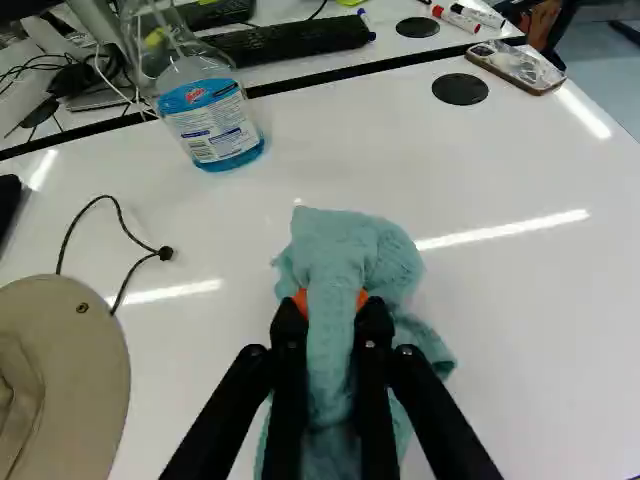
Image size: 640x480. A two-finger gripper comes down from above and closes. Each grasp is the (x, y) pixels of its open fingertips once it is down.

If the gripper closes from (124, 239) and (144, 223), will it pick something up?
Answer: Yes

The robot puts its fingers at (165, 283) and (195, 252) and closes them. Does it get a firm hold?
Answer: No

